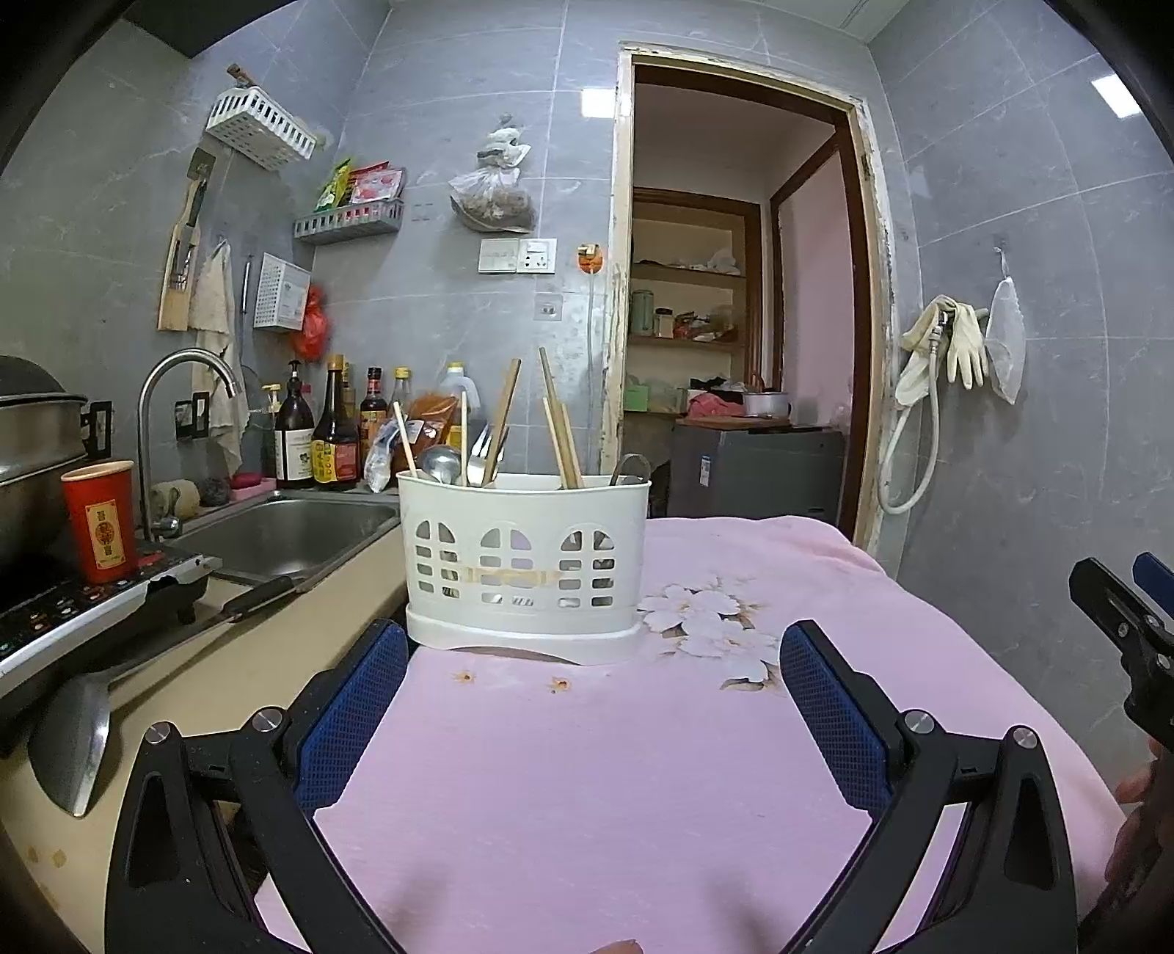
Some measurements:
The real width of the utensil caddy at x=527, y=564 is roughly 17.3 cm.
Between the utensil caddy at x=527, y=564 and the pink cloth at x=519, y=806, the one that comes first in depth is the pink cloth.
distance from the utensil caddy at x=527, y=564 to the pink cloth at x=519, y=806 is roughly 15.7 cm
